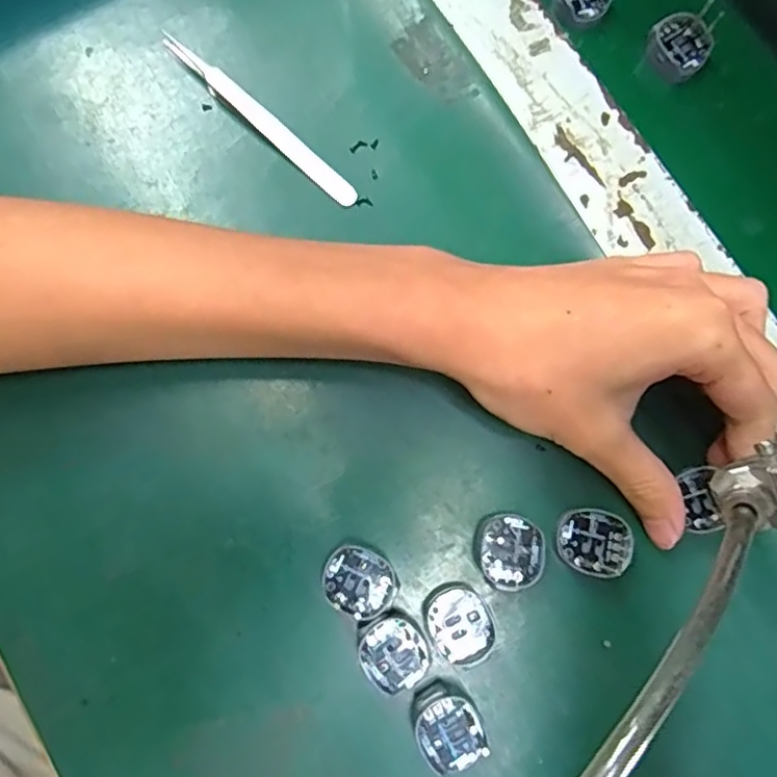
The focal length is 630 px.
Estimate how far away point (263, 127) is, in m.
0.276
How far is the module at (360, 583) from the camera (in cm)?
24.5
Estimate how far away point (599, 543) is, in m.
0.247
